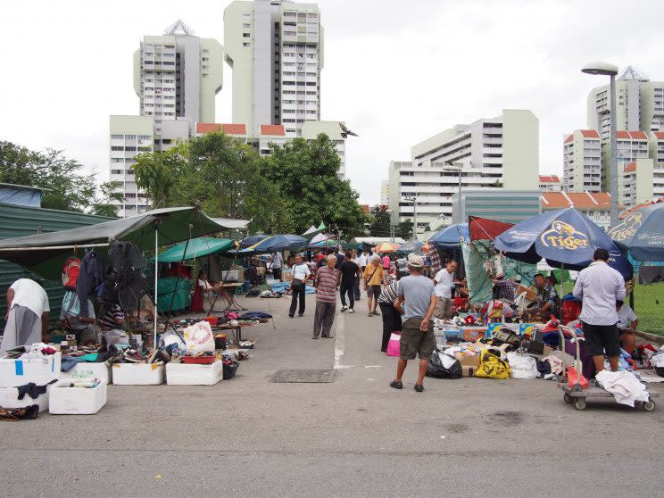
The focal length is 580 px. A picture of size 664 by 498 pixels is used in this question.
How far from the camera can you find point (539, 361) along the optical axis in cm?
916

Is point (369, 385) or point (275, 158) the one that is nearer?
point (369, 385)

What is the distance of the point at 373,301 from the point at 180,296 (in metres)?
6.12

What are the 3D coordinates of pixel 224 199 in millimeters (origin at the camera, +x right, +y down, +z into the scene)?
(-5523, -2544, 29594)

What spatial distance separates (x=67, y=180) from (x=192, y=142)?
26.7ft

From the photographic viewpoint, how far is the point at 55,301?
44.2 feet

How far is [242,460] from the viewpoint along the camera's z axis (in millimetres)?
5121

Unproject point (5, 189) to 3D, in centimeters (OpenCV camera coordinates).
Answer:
(-946, -172, 1672)

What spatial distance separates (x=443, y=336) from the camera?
11.2m

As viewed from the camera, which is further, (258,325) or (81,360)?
(258,325)

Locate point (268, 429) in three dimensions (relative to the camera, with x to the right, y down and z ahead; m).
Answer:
(-0.67, 1.90, 6.06)

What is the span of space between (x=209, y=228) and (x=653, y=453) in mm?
9751

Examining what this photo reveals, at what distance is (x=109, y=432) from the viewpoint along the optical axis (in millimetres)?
5988

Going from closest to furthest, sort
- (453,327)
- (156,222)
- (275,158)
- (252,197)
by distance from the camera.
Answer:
1. (156,222)
2. (453,327)
3. (252,197)
4. (275,158)

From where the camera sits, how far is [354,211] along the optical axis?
53.6 meters

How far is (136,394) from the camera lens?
7.74 meters

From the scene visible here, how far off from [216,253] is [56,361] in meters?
11.1

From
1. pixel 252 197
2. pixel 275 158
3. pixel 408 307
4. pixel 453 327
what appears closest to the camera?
pixel 408 307

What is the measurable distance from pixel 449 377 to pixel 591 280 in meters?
2.52

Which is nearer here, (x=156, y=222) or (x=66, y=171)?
(x=156, y=222)

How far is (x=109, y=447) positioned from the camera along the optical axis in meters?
5.49

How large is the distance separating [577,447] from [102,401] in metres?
5.32

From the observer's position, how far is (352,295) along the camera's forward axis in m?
18.1
